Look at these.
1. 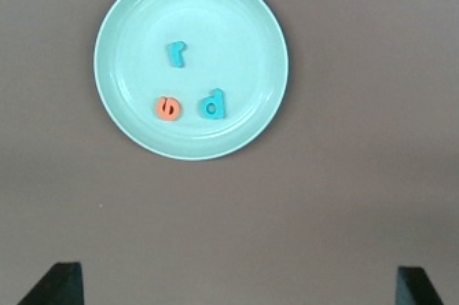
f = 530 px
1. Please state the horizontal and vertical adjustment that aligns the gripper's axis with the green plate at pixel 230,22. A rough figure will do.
Shift 4 centimetres to the left and 8 centimetres up.
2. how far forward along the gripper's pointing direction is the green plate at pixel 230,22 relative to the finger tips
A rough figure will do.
That'd be 41 centimetres.
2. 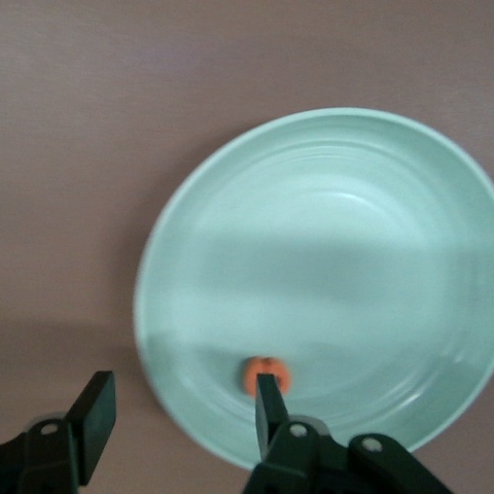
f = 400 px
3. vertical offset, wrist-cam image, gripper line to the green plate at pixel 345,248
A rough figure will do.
Roughly 5 centimetres up.
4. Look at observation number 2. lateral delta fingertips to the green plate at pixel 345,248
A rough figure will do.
8 centimetres to the right.
